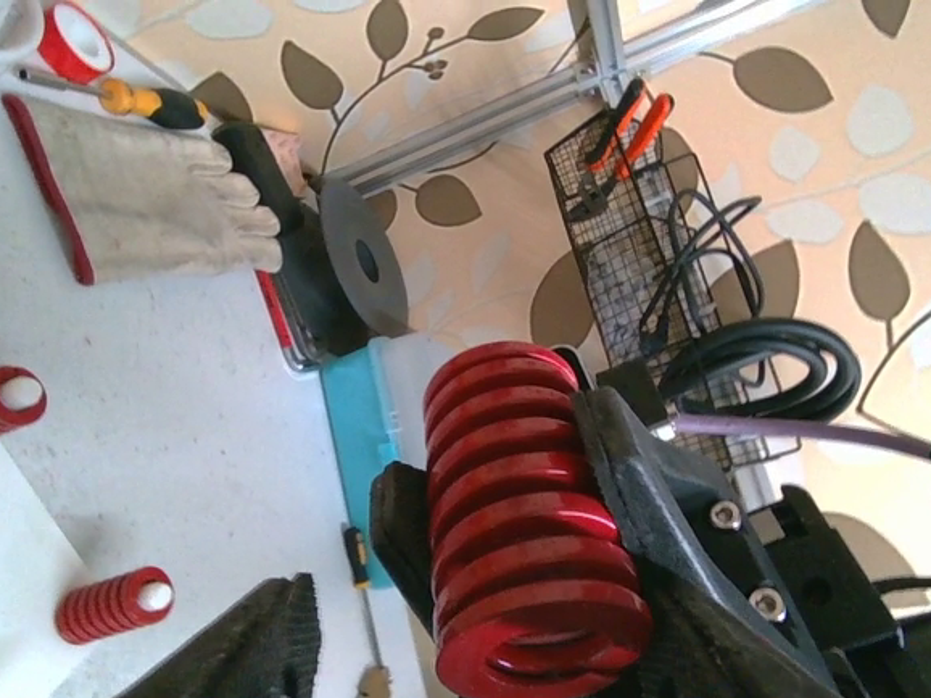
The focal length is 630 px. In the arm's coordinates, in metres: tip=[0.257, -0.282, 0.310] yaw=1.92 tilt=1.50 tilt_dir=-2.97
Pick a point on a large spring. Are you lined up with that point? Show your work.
Large spring: at (542, 616)
Spot straight below the gripper: (486, 615)
Offset right in the picture ≈ -0.010 m (measured in the arm's xy plane; from this camera angle, the point appears right of the landing spot)
Offset up in the picture ≈ -0.009 m
Picture right, in the arm's axes = (cos(yaw), sin(yaw)) = (cos(1.92), sin(1.92)) = (-0.342, 0.940)
Picture up, in the arm's axes = (-sin(yaw), cos(yaw)) = (-0.940, -0.342)
Move = offset right * picture right + offset up * picture up = -0.010 * (-0.342, 0.940) + (-0.009) * (-0.940, -0.342) = (0.012, -0.006) m
Target = tip + move = (0.257, -0.282) + (0.012, -0.006) = (0.269, -0.288) m
Length of the move = sqrt(0.012^2 + (-0.006)^2) = 0.013 m
Lined up (within 0.02 m)? 0.013 < 0.02, so yes
